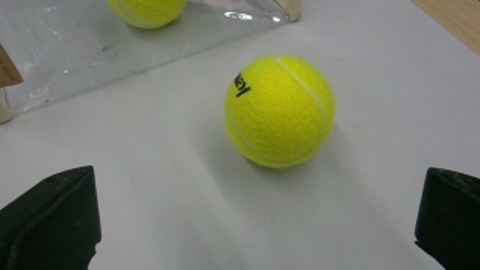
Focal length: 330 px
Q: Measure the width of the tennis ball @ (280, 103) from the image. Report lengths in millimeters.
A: Approximately 60 millimetres.
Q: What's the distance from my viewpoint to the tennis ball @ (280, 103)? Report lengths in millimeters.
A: Approximately 169 millimetres.
